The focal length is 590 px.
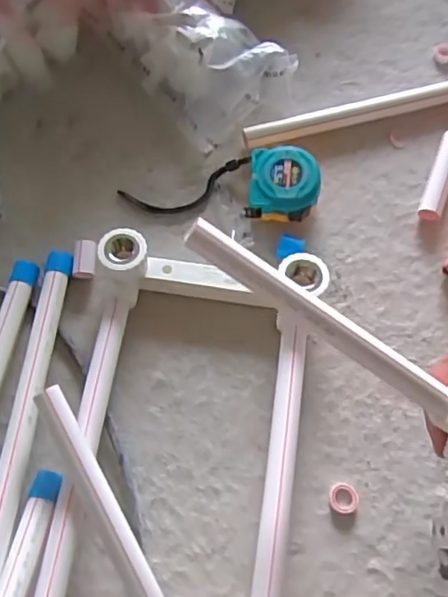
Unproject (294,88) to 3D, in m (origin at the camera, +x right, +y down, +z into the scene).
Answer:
(0.071, -0.212, 0.583)

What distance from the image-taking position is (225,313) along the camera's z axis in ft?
1.71

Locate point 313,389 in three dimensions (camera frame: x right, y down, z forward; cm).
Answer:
(7.3, 7.4, 50.0)

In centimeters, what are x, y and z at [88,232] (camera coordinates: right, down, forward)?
(-12.8, -6.2, 54.5)

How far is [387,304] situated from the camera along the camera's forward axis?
1.711 ft

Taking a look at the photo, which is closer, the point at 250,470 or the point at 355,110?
the point at 250,470

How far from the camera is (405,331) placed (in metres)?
0.51

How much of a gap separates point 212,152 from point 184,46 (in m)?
0.11

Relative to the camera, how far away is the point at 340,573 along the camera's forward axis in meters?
0.45

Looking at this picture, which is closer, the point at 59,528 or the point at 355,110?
the point at 59,528

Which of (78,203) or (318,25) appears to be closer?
(78,203)

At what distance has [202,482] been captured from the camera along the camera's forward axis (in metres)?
0.47

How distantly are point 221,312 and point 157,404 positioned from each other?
9.6 centimetres

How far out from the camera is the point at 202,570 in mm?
450

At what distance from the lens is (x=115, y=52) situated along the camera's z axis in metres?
0.59

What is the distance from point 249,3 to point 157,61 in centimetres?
12.8

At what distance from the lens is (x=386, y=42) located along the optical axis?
62.9 centimetres

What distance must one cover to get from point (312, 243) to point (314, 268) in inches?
2.36

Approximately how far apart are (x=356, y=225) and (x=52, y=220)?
0.933 ft

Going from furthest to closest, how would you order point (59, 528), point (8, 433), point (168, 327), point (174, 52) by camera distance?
point (174, 52) > point (168, 327) > point (8, 433) > point (59, 528)

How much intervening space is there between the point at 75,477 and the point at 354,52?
0.50 meters

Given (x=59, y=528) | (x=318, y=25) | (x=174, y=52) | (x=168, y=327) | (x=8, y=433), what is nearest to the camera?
(x=59, y=528)

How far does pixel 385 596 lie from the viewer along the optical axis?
44.8cm
